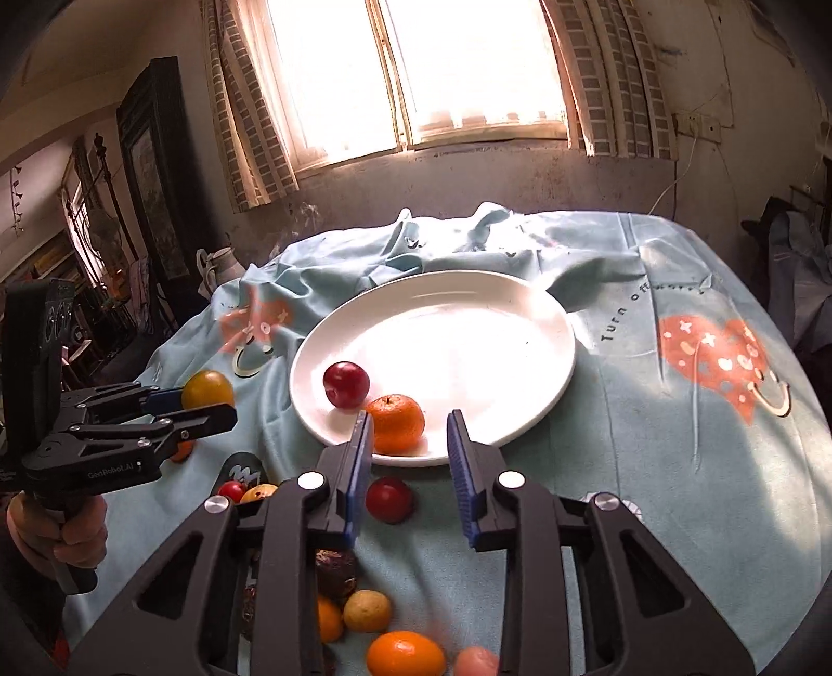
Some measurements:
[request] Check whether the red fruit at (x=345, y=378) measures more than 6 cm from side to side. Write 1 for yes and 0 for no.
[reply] 0
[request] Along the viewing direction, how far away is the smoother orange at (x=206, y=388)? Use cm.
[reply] 16.9 cm
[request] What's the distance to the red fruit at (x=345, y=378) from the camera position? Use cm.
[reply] 24.9 cm
